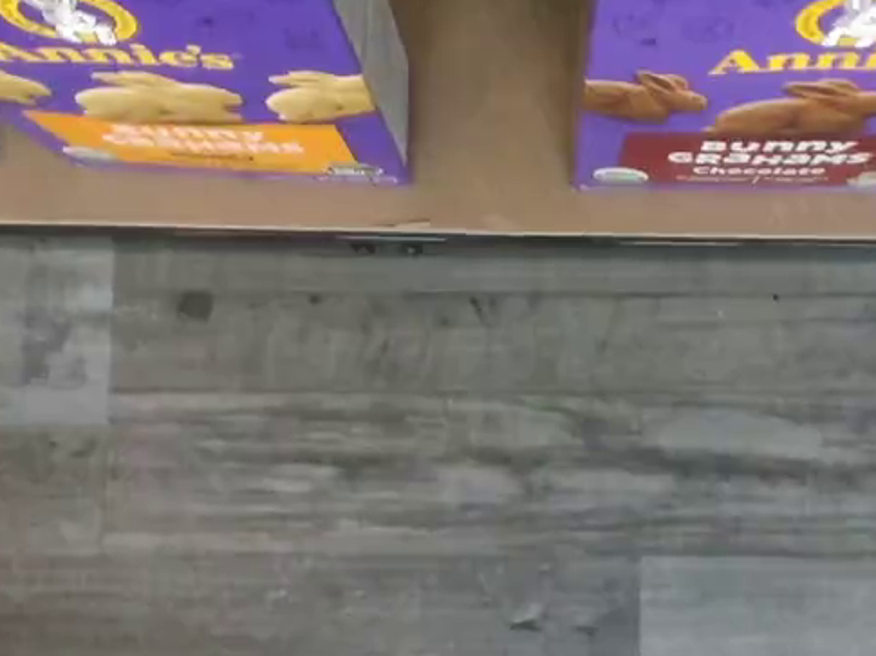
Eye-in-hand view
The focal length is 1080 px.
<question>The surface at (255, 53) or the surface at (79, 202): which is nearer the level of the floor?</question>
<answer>the surface at (79, 202)</answer>
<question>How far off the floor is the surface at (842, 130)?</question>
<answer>approximately 0.154 m</answer>
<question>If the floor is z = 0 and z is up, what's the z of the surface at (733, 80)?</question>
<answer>approximately 0.199 m</answer>
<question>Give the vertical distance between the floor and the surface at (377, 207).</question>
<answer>approximately 0.067 m</answer>
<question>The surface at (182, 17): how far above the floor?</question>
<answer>approximately 0.238 m</answer>
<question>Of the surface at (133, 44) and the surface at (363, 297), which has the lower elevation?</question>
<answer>the surface at (363, 297)</answer>
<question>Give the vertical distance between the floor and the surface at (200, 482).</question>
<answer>approximately 0.000 m</answer>
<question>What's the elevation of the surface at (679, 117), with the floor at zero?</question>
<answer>approximately 0.167 m</answer>
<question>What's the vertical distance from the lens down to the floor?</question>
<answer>approximately 0.511 m</answer>
